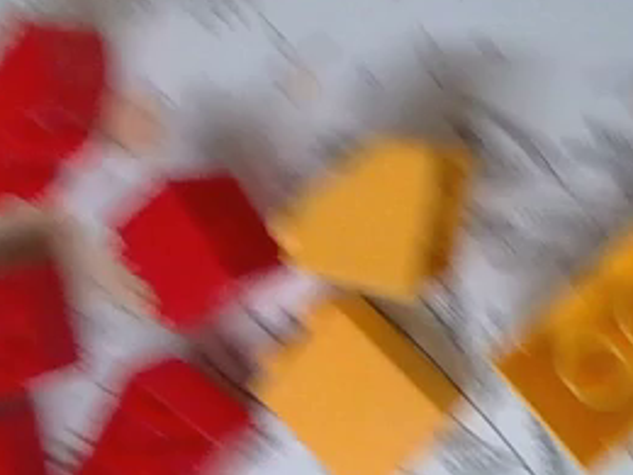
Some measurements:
From where the picture was taken, the point at (x=624, y=415) is about 7.4 inches away.
In this image, the depth of the point at (x=10, y=278) is roughly 9.9 inches.
Judging by eye, the point at (x=127, y=456) is 9.3 inches from the camera.
